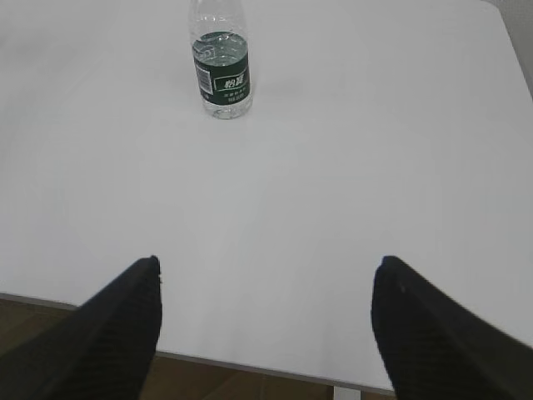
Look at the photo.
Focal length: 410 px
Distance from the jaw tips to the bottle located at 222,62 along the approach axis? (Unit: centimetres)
33.6
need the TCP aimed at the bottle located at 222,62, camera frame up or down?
up
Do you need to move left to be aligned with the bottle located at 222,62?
yes
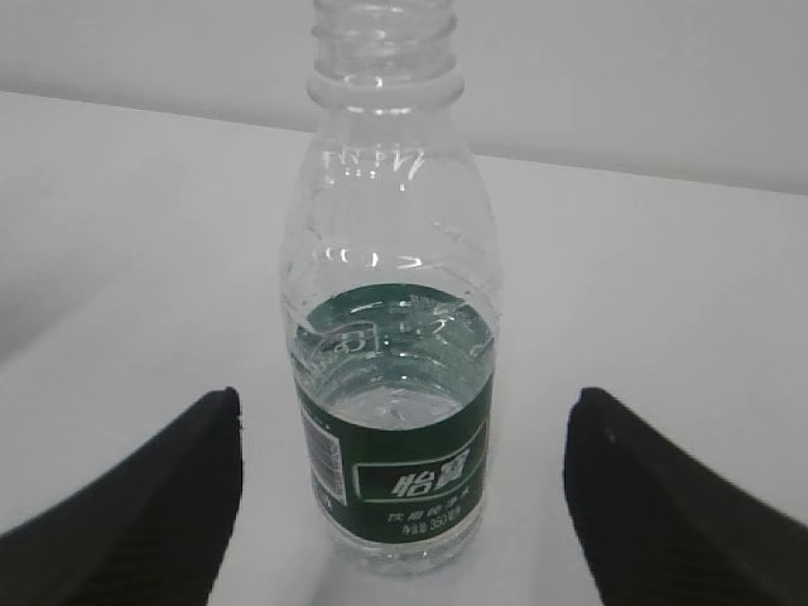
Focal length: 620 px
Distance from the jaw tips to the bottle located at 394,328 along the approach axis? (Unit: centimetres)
3.2
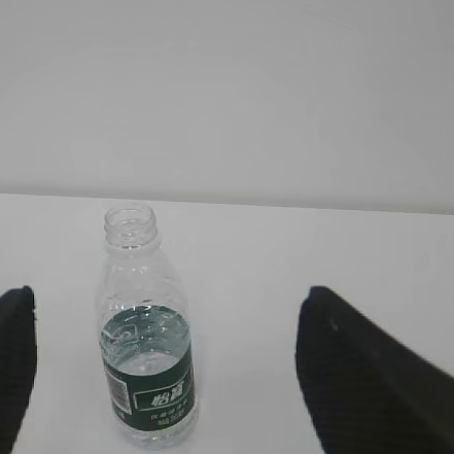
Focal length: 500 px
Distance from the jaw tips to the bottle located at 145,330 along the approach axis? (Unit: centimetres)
14.0
